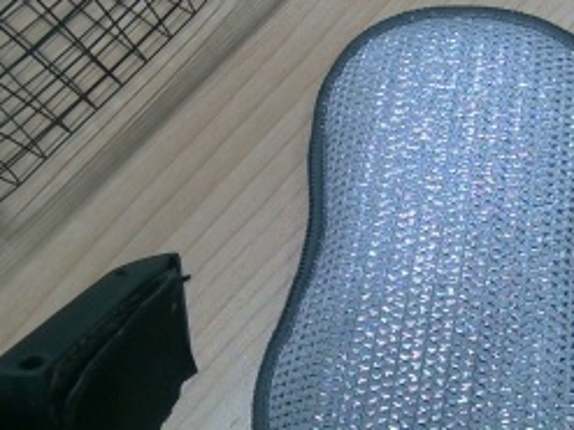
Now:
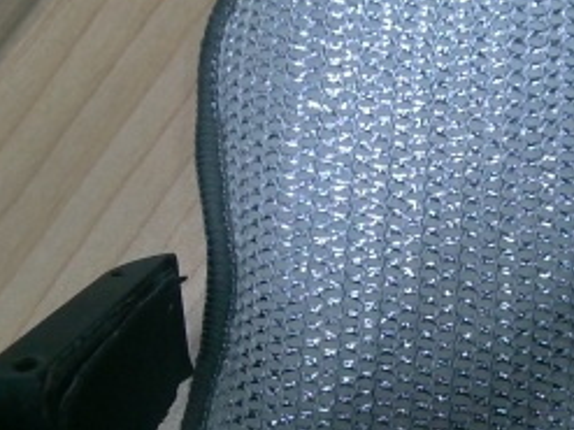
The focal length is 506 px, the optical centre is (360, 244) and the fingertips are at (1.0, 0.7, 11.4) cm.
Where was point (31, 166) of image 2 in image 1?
[198, 162]
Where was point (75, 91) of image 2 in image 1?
[233, 119]
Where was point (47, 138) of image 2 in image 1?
[211, 146]
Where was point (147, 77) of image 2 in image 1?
[279, 113]
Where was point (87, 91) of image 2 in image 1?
[240, 119]
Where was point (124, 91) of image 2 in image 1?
[264, 120]
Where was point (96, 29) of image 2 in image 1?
[251, 84]
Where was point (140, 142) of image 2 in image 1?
[270, 151]
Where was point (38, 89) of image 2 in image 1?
[210, 117]
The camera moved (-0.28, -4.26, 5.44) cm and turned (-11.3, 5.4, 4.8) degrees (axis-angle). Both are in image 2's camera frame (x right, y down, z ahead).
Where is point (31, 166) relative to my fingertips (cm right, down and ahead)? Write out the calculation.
In image 1: (198, 162)
Lens distortion: small
Without the rotation = (198, 162) rotated by (11.3, -5.4, -4.8) degrees = (122, 67)
Disparity in y = 67 - 166 = -99 px
Pixels from centre = 67 - 244 = -177 px
Depth = (focal length * move down - pixels from centre * move ahead) / disparity = (506 * (-4.26) - (-177) * 5.44) / (-99) = (-2155.56 - (-962.88)) / (-99) = -1192.68 / (-99) = 12.0 cm
Right of the camera = (x - centre x) * depth / focal length = (31 - 360) * 12.0 / 506 = -7.8 cm
Down from the camera = (y - centre y) * depth / focal length = (166 - 244) * 12.0 / 506 = -1.8 cm
From the fingertips = (right, down, depth) - fingertips = (-7.8, -1.8, 12.0) - (1.0, 0.7, 11.4) = (-8.8, -2.5, 0.6) cm
Between the fingers? no
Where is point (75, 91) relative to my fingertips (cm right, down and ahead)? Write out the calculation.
In image 1: (233, 119)
Lens distortion: small
Without the rotation = (233, 119) rotated by (11.3, -5.4, -4.8) degrees = (154, 15)
Disparity in x = 154 - 75 = 79 px
Pixels from centre = 154 - 360 = -206 px
Depth = (focal length * move right - pixels from centre * move ahead) / disparity = (506 * (-0.28) - (-206) * 5.44) / 79 = (-141.68 - (-1120.64)) / 79 = 978.96 / 79 = 12.4 cm
Right of the camera = (x - centre x) * depth / focal length = (75 - 360) * 12.4 / 506 = -7.0 cm
Down from the camera = (y - centre y) * depth / focal length = (91 - 244) * 12.4 / 506 = -3.7 cm
From the fingertips = (right, down, depth) - fingertips = (-7.0, -3.7, 12.4) - (1.0, 0.7, 11.4) = (-8.0, -4.4, 1.0) cm
Between the fingers? no
